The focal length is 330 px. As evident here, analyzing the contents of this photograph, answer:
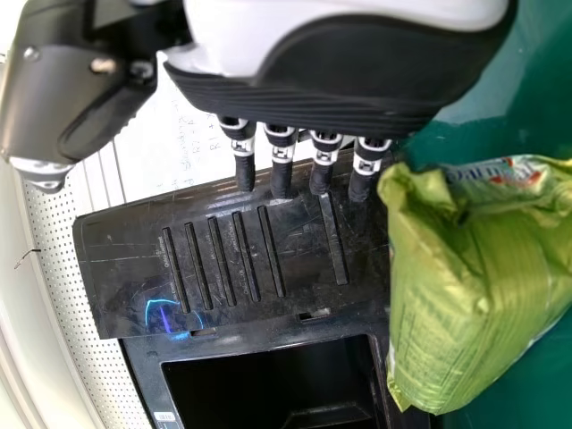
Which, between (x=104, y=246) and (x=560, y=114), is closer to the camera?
(x=560, y=114)

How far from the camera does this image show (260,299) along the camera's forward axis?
0.731 feet

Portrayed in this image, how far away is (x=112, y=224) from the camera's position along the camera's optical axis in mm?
219

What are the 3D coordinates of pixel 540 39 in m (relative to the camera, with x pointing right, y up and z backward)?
(0.077, 0.057, -0.088)

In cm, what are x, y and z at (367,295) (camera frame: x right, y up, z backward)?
(4.0, -6.0, -22.7)

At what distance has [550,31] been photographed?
8.2 cm

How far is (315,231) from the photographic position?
0.740 ft

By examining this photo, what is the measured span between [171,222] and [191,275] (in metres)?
0.040

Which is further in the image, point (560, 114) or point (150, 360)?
point (150, 360)

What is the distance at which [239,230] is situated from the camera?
22.3cm

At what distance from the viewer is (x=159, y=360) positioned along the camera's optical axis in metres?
0.229

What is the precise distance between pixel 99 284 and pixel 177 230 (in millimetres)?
76

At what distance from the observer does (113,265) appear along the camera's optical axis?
0.713ft

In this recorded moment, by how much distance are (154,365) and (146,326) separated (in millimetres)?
37

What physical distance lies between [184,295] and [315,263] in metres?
0.095

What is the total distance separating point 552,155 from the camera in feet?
0.326

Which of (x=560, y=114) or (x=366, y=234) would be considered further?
(x=366, y=234)

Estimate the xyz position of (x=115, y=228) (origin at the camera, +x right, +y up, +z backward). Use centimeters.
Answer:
(-14.2, -1.4, -21.9)

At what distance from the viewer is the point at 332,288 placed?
0.225 meters

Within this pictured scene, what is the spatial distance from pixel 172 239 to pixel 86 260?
72mm

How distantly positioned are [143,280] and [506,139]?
0.236m
